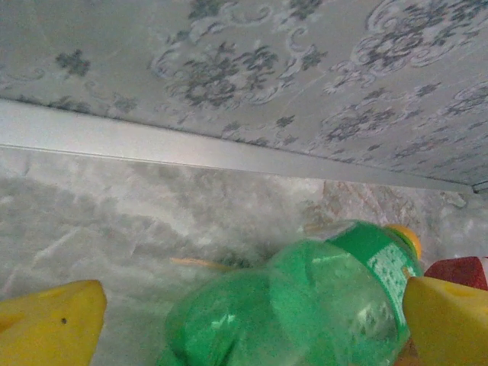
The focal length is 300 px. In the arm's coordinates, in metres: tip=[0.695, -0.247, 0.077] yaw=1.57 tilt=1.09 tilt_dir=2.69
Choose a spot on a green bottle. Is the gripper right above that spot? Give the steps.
Green bottle: pixel (322, 305)
Going straight down, the gripper lands at: (247, 296)
Gap right in the picture ≈ 0.027 m
Gap up in the picture ≈ -0.002 m
Picture right, in the arm's axes = (cos(yaw), sin(yaw)) = (cos(1.57), sin(1.57)) = (0.001, 1.000)
Picture up, in the arm's axes = (-sin(yaw), cos(yaw)) = (-1.000, 0.001)
Move = gap right * picture right + gap up * picture up = 0.027 * (0.001, 1.000) + (-0.002) * (-1.000, 0.001) = (0.002, 0.027) m
Target = tip + move = (0.695, -0.247) + (0.002, 0.027) = (0.697, -0.220) m
Distance to move = sqrt(0.002^2 + 0.027^2) = 0.027 m
Lined up (within 0.02 m)? 0.027 >= 0.02, so no
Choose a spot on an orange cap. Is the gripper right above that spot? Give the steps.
Orange cap: pixel (400, 229)
Going straight down, the gripper lands at: (247, 296)
Gap right in the picture ≈ 0.120 m
Gap up in the picture ≈ 0.048 m
Picture right, in the arm's axes = (cos(yaw), sin(yaw)) = (cos(1.57), sin(1.57)) = (0.001, 1.000)
Picture up, in the arm's axes = (-sin(yaw), cos(yaw)) = (-1.000, 0.001)
Move = gap right * picture right + gap up * picture up = 0.120 * (0.001, 1.000) + 0.048 * (-1.000, 0.001) = (-0.048, 0.120) m
Target = tip + move = (0.695, -0.247) + (-0.048, 0.120) = (0.647, -0.127) m
Distance to move = sqrt((-0.048)^2 + 0.120^2) = 0.129 m
Lined up (within 0.02 m)? 0.129 >= 0.02, so no
